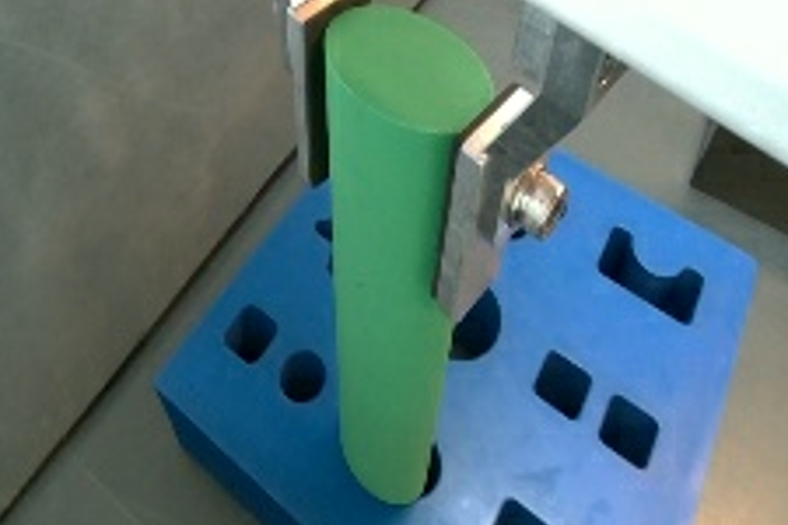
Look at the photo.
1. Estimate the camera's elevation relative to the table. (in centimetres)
27.6
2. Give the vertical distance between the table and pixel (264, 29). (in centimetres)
5.5
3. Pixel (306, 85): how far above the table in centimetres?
19.0
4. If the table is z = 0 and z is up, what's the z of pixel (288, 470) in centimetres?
5.0
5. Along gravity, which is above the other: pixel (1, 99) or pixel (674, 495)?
pixel (1, 99)
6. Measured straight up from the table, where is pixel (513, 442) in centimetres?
5.0
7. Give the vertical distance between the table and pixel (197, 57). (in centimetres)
6.6
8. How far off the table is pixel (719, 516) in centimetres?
0.0
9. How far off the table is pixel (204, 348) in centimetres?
5.0
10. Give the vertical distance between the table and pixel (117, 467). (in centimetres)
0.0
